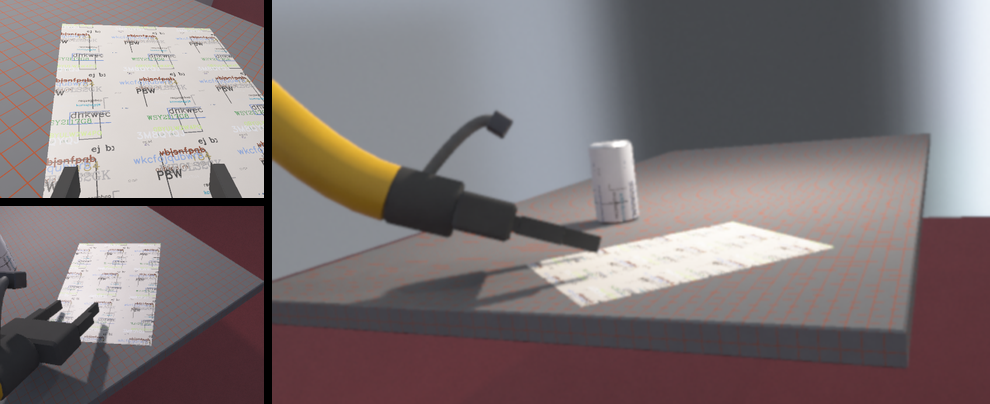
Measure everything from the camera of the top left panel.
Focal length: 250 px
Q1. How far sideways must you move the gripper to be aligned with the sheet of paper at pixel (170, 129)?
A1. Right: 2.3cm.

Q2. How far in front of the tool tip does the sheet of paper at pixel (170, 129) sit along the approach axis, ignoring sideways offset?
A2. 6.2cm.

